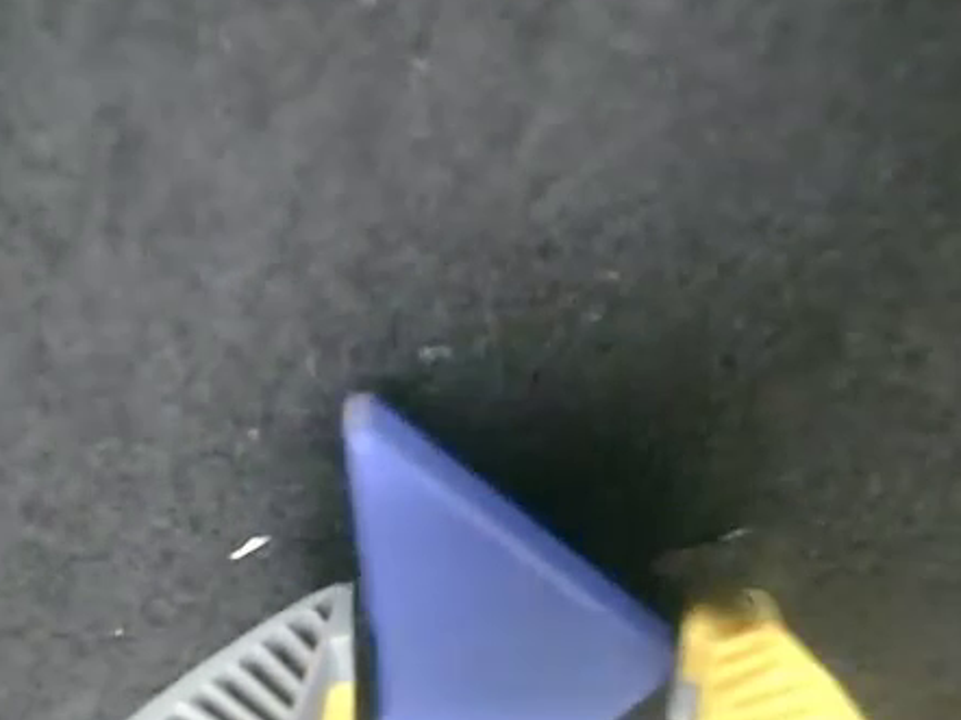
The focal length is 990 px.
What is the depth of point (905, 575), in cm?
10.7
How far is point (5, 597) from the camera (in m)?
0.11
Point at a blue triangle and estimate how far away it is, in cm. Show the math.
Location: (472, 647)
Edges: (373, 637), (639, 606)
Size in pixels = √((639 - 373)² + (637 - 606)²) = 268 px
Actual size ≈ 2.9 cm
Depth = focal length × actual size / size in pixels = 990 × 2.9 / 268 = 10.7 cm
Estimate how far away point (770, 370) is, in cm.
9.5
